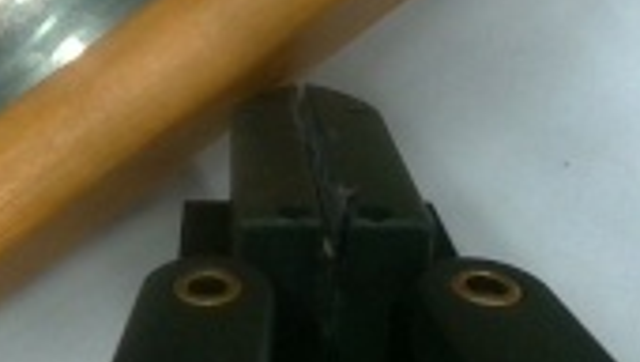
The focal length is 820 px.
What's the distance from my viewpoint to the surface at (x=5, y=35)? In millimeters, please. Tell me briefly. 93 millimetres or so.
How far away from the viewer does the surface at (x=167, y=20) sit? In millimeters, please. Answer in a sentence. I'd estimate 91 millimetres.
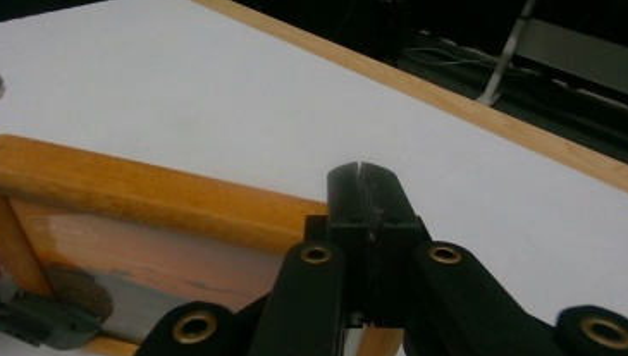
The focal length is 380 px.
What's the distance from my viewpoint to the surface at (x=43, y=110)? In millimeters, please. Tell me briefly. 354 millimetres or so.
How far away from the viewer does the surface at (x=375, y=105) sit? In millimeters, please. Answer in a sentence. I'd estimate 414 millimetres.
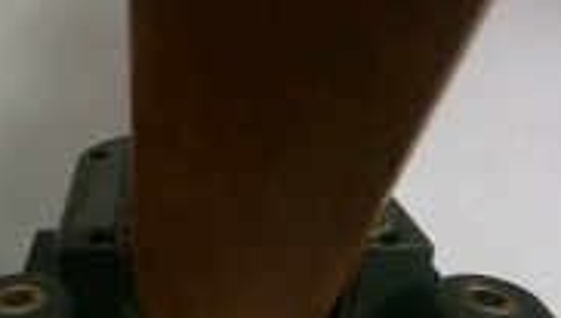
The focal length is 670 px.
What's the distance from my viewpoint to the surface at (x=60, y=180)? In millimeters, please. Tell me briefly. 128 millimetres or so.
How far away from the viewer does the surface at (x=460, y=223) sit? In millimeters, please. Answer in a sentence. I'd estimate 150 millimetres.
